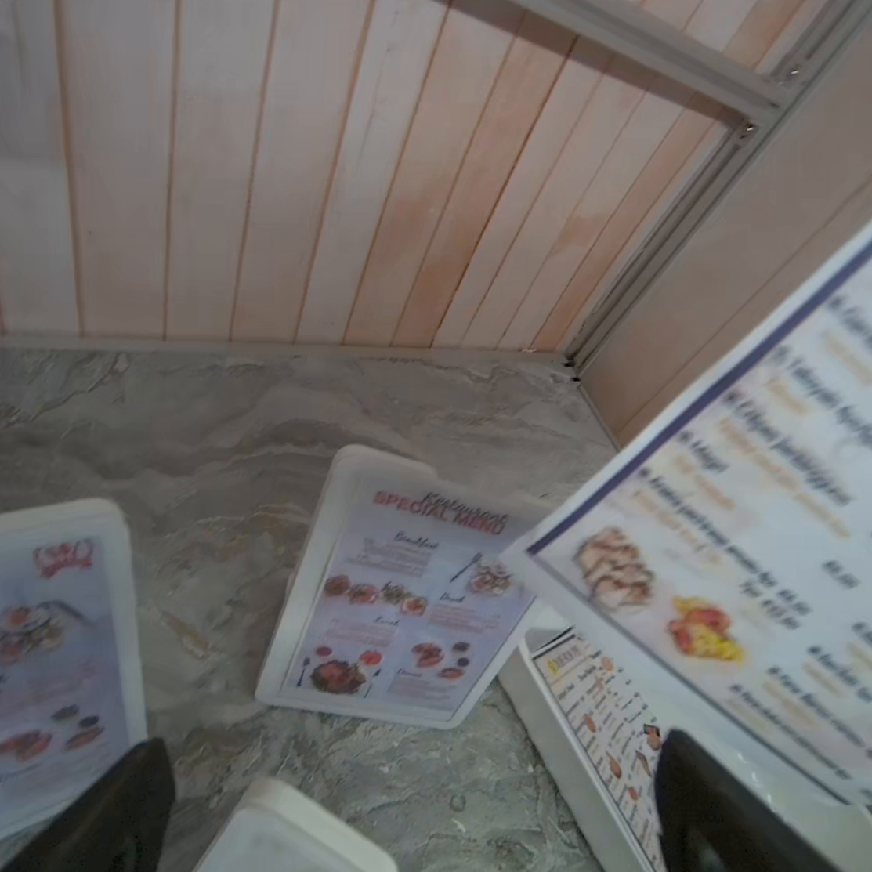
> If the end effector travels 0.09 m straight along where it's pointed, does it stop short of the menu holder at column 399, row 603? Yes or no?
Yes
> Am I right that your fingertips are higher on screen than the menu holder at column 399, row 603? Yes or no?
No
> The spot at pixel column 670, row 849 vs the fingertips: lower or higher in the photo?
Lower
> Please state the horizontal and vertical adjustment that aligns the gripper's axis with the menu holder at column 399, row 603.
0.008 m left; 0.144 m down
